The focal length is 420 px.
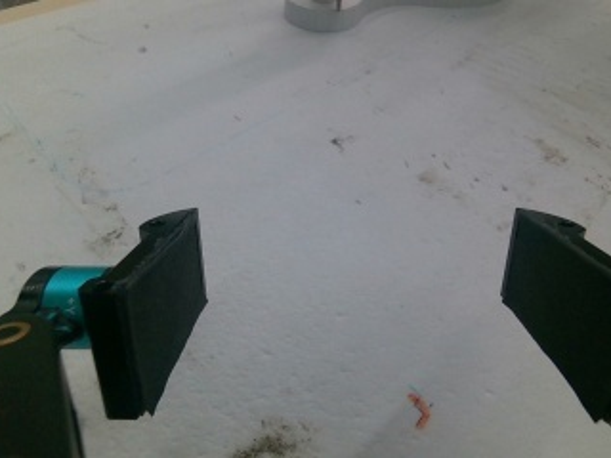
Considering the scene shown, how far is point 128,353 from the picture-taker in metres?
0.069

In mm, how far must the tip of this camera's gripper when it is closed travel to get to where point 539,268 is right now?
45

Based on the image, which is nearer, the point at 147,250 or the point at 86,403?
the point at 147,250

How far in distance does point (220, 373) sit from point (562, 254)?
10.8 cm

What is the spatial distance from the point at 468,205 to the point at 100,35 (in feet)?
0.879

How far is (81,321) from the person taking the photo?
0.074 m

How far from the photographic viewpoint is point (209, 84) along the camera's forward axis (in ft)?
0.829

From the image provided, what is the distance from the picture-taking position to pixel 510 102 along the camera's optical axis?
25.3 centimetres

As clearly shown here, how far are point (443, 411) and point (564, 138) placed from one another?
0.180 m

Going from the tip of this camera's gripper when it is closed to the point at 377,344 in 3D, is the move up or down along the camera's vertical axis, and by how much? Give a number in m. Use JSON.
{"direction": "down", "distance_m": 0.034}

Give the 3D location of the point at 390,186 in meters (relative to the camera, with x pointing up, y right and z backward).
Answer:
(0.021, 0.042, -0.201)

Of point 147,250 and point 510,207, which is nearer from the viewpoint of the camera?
point 147,250

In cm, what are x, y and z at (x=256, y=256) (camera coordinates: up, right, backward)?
(-1.1, -2.0, -17.2)

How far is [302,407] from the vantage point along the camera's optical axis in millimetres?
134

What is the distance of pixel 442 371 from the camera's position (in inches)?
5.61

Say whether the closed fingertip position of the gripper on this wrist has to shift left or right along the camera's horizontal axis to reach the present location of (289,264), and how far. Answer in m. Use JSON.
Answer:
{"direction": "left", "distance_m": 0.019}

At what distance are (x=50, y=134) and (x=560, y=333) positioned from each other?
0.786 ft

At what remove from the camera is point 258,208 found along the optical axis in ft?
0.619

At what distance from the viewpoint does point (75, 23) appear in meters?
0.298

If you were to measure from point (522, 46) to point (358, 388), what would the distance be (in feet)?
0.953

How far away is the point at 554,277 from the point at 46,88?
275 millimetres

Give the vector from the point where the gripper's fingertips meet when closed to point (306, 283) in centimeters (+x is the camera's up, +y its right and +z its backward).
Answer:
(-1.4, -1.2, -5.1)

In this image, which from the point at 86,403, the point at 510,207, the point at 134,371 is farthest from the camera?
the point at 510,207

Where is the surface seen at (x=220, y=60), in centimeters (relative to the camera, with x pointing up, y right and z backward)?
(11.0, -5.5, -27.1)

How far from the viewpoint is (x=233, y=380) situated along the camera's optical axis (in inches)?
5.46

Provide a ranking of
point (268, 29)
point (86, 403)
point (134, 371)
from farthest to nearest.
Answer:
point (268, 29)
point (86, 403)
point (134, 371)

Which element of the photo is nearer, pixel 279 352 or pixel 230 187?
pixel 279 352
